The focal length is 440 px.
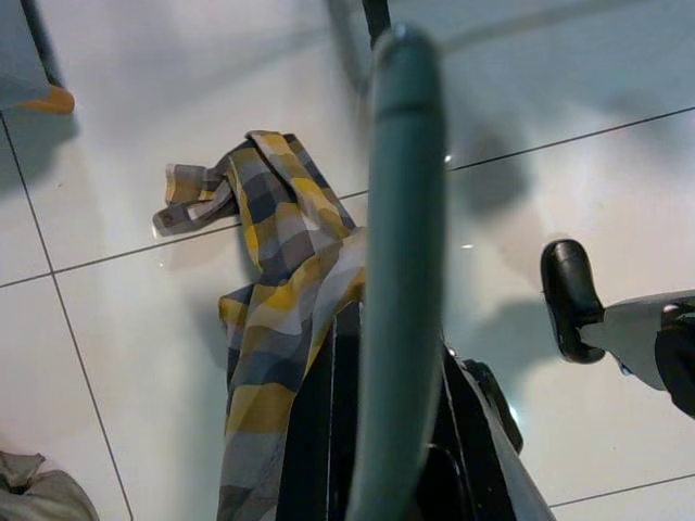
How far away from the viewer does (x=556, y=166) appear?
651 millimetres

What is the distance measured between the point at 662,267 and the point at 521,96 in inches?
13.40

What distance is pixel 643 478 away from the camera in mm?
694

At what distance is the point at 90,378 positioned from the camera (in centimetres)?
69.3

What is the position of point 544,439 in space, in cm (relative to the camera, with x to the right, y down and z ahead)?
(31.8, 28.9, 68.8)

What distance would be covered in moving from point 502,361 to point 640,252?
268 millimetres

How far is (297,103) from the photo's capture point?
64.9cm

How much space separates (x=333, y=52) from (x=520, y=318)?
1.603 feet

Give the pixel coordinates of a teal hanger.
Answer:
(401,272)

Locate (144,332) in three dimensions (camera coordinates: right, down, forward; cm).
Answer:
(-31.1, 11.8, 68.4)

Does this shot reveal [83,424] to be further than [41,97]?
Yes

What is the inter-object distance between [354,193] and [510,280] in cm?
27.3

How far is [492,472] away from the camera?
6.4cm

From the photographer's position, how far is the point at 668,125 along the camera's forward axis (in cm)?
64.6

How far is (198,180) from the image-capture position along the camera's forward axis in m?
0.649

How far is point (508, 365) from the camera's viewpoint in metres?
0.679
